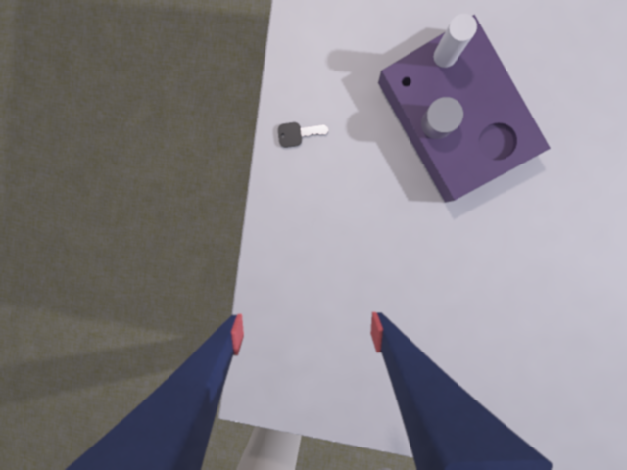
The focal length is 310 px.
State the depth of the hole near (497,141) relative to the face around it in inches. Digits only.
0.2

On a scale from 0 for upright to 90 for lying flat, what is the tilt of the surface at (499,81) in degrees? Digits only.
90

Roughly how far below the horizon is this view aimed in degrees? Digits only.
84

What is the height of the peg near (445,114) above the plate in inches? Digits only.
0.8

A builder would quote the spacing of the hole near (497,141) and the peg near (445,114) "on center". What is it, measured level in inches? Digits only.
2.1

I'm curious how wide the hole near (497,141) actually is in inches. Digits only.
1.3

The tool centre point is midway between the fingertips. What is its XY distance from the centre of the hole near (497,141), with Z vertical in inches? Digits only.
7.5

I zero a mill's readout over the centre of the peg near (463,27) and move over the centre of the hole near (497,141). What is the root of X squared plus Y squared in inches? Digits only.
3.4

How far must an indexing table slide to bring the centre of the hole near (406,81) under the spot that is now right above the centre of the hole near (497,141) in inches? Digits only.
3.7

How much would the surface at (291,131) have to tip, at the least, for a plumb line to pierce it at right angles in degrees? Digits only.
0

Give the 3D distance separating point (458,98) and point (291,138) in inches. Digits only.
6.0

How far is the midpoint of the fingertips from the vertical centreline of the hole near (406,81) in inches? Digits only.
7.3

